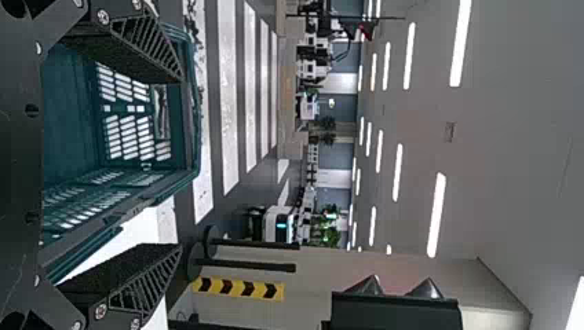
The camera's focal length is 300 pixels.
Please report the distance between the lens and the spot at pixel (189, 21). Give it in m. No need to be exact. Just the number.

2.3

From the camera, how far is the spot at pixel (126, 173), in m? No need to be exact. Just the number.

0.4

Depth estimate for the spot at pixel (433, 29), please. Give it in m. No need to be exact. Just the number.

4.6

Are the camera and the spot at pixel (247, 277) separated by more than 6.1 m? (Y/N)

N

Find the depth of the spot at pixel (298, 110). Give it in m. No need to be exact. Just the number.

9.0

